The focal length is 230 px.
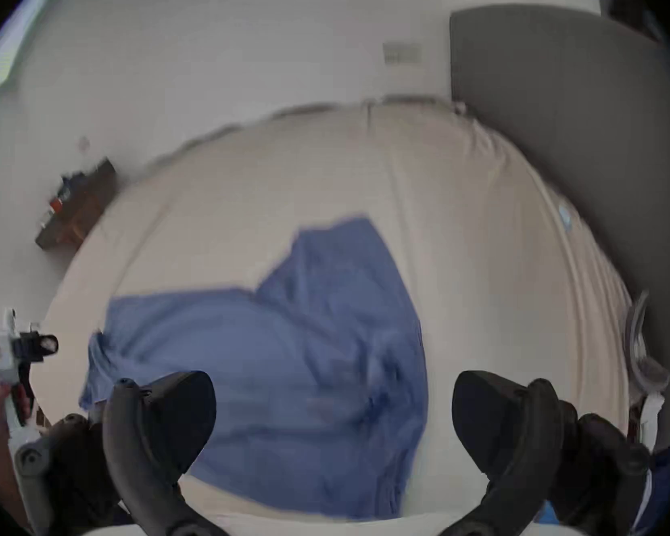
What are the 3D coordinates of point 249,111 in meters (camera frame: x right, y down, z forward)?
(-0.452, -0.833, 0.983)

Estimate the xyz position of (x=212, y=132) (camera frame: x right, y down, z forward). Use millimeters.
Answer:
(-702, -780, 1049)

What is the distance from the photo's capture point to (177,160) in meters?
0.943

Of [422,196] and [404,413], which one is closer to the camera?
[404,413]

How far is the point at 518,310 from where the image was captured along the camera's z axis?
26.6 cm

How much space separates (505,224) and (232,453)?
1.898 feet

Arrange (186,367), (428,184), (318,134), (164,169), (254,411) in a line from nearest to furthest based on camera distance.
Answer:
(254,411), (186,367), (428,184), (318,134), (164,169)

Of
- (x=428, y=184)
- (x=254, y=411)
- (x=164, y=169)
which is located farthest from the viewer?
(x=164, y=169)

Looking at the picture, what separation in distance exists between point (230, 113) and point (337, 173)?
0.941m

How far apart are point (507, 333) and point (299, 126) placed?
0.963 meters

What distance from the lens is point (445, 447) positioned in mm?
190

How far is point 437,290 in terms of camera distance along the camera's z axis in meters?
0.313

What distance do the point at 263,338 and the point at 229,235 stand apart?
0.858 feet

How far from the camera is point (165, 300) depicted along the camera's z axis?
377 millimetres

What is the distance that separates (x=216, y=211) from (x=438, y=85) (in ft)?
3.929

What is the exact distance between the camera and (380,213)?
0.425m

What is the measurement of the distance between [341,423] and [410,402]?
0.273 feet

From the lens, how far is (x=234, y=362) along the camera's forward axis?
0.954 ft

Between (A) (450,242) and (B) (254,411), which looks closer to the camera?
(B) (254,411)

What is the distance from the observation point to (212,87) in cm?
83.7

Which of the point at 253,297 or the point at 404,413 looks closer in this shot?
the point at 404,413

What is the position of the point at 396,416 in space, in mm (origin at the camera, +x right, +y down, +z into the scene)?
(70, 169, 221)

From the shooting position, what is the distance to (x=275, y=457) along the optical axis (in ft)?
0.670
